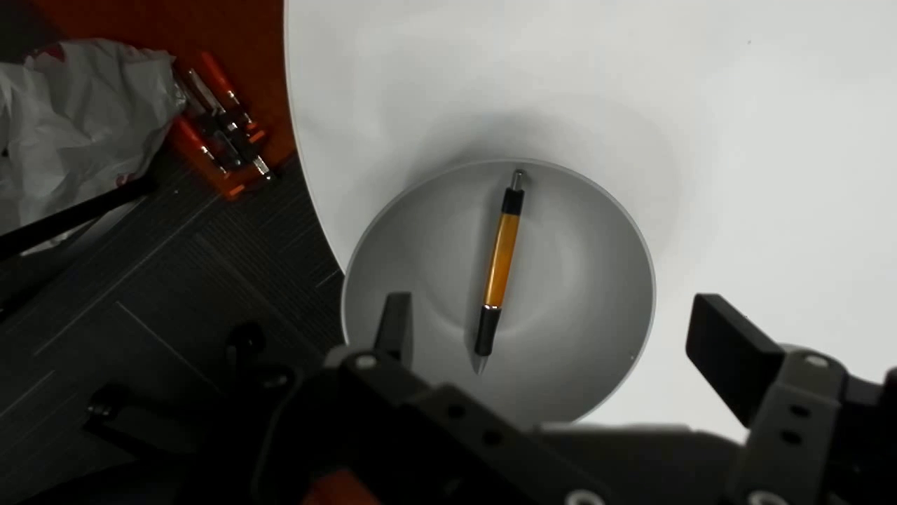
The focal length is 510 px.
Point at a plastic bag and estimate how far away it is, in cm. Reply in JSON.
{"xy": [91, 127], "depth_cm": 77.5}
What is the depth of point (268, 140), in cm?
100.4
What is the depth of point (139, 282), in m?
1.086
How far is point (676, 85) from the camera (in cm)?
30.6
